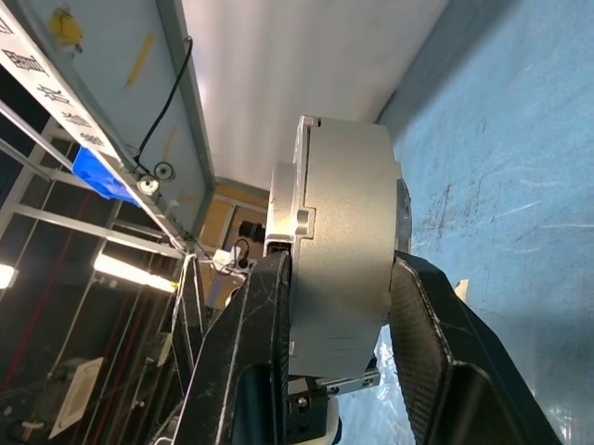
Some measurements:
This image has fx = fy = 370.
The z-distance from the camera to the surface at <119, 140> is 469 mm.
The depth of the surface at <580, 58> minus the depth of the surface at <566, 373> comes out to 59 mm.
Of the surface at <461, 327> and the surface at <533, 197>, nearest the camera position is the surface at <461, 327>.
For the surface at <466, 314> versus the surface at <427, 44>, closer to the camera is the surface at <466, 314>.
